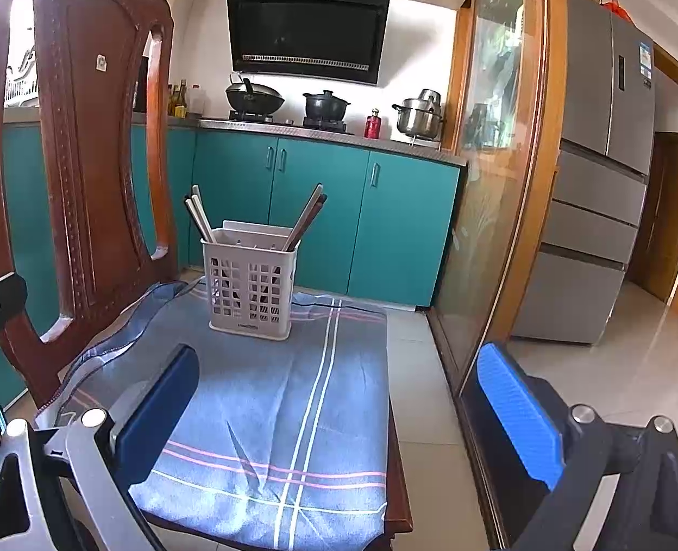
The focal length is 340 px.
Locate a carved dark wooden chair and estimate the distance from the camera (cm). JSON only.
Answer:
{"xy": [80, 115], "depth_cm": 28.3}

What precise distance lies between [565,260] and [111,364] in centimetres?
169.6

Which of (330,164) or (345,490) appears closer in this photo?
(345,490)

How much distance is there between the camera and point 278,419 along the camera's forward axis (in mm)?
365

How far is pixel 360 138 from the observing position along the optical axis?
1.371 m

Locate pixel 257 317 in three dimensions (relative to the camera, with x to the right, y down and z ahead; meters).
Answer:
(-0.127, 0.066, 0.512)

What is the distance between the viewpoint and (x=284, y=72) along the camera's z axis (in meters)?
1.671

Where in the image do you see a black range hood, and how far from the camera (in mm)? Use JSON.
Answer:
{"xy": [308, 31], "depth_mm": 1454}

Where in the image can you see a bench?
(324, 131)

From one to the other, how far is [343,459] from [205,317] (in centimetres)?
34.8

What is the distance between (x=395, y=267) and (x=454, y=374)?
0.616m

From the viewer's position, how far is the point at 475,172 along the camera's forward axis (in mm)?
1292

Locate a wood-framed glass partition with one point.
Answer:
(503, 142)

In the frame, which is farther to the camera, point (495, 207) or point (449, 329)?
point (449, 329)

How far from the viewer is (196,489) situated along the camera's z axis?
9.90 inches

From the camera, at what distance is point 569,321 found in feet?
4.699

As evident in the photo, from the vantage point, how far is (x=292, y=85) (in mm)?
1733

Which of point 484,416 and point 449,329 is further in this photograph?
point 449,329

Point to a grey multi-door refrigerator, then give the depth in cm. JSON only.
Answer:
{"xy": [601, 169], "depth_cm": 116.2}

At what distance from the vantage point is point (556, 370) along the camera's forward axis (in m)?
1.284

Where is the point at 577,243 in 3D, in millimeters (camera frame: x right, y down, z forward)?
(1144, -130, 1302)

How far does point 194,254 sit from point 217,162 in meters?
0.493
